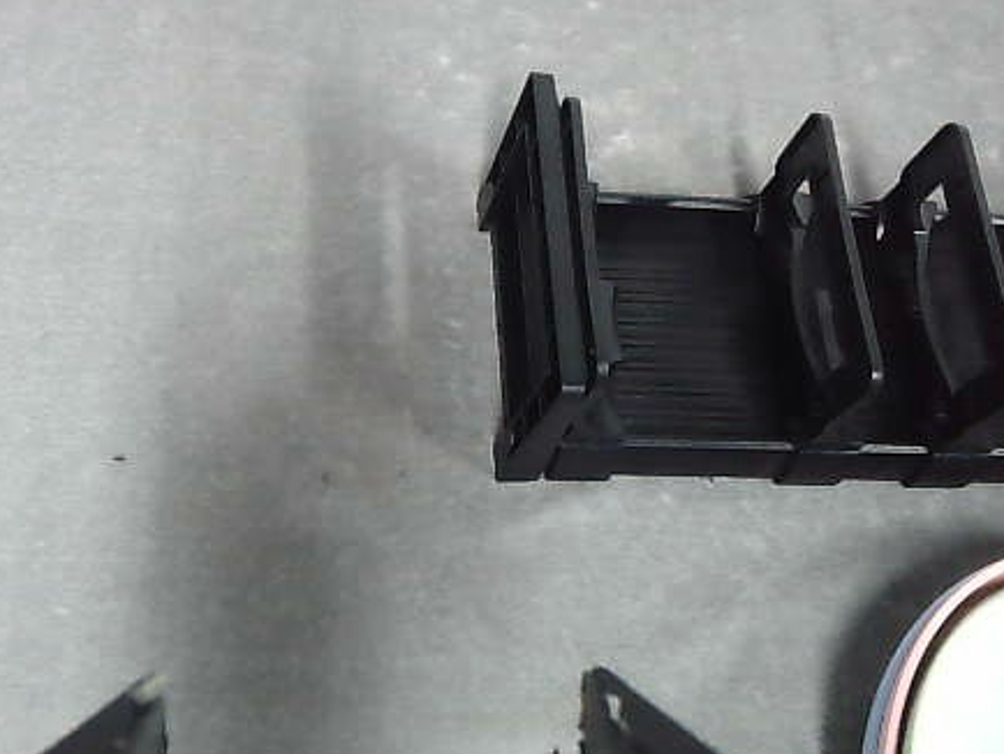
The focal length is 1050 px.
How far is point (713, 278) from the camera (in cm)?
42.7
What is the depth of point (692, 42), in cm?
48.1
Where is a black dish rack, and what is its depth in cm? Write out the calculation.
Pixel: (727, 338)
Endpoints: (786, 483), (790, 141)
Size in the image = sqrt((790 - 786)^2 + (483 - 141)^2) = 342 px
True size: about 12.7 cm
Distance = focal length * true size / size in the image = 1050 * 12.7 / 342 = 39.0 cm
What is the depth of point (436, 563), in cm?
37.5
